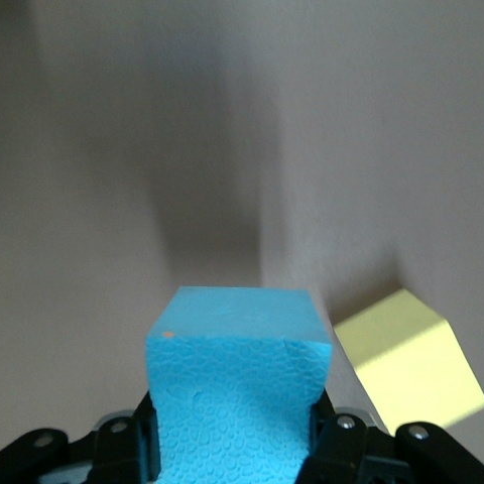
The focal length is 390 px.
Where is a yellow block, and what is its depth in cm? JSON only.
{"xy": [402, 350], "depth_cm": 22.1}
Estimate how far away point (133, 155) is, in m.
0.256
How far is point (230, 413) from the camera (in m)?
0.119
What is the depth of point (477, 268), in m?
0.280
